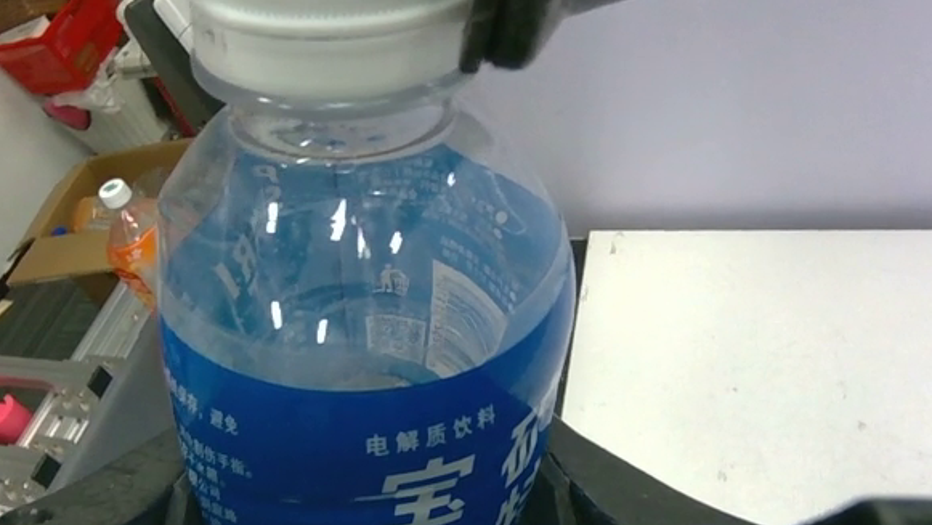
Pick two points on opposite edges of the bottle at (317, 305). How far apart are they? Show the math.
Real size ≈ 5.1 cm
Opposite edges: (159, 305), (573, 305)
Size in the image = 573 − 159 = 414 px
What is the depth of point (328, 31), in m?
0.067
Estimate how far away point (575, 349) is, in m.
0.699
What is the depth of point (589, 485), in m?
0.087
